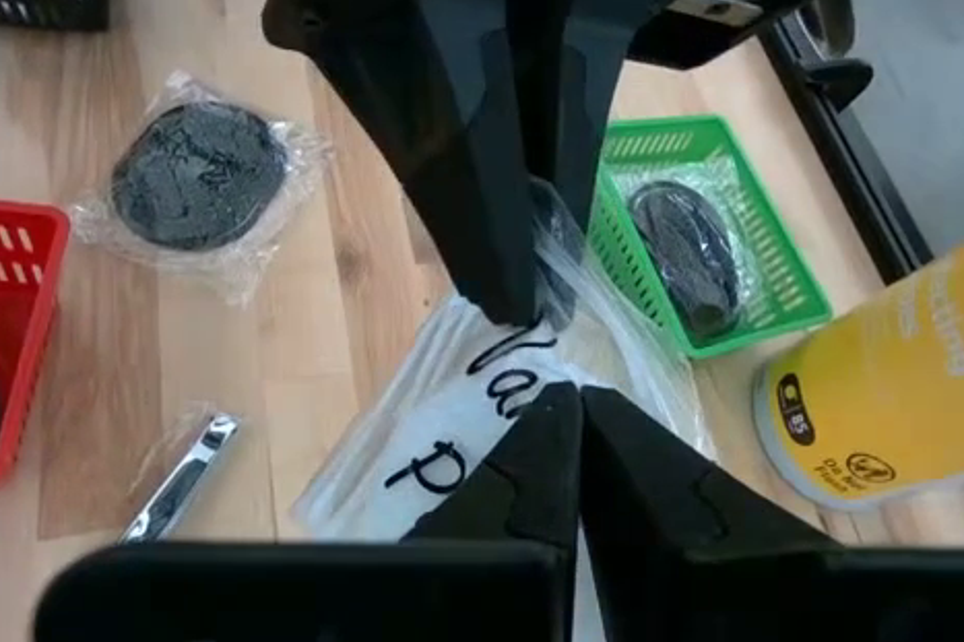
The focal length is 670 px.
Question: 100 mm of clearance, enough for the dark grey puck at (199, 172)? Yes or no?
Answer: yes

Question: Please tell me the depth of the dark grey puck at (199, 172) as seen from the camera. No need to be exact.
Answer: 352 mm

